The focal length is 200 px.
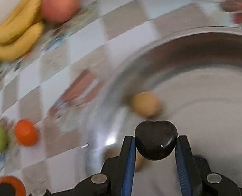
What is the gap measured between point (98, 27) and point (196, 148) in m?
0.223

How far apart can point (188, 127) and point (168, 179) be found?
0.054 m

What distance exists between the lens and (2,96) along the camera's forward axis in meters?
0.371

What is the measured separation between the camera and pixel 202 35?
166 millimetres

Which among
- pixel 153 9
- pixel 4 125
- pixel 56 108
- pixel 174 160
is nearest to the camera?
pixel 174 160

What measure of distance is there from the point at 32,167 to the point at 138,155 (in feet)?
0.570

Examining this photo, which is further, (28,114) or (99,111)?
(28,114)

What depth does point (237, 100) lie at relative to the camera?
15.9 cm

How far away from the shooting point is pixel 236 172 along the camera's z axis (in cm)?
13.9

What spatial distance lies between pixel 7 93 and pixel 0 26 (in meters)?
0.149

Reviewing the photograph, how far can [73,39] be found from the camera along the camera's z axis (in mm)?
308

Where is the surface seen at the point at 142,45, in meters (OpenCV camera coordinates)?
(0.025, -0.064, 0.234)

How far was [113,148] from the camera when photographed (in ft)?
0.650

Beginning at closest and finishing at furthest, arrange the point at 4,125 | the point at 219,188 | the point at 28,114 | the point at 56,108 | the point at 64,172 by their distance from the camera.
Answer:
the point at 219,188 → the point at 64,172 → the point at 56,108 → the point at 28,114 → the point at 4,125

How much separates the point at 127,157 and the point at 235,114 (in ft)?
0.382

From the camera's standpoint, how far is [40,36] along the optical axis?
37.6cm

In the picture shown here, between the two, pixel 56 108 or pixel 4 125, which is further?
pixel 4 125

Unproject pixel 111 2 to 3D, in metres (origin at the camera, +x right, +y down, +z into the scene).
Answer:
(-0.020, -0.159, 0.300)

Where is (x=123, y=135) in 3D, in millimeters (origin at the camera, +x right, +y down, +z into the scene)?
(2, 39, 201)

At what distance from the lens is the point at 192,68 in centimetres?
18.6

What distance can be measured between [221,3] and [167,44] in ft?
0.350

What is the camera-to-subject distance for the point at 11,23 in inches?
13.42

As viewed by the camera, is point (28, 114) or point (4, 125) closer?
point (28, 114)
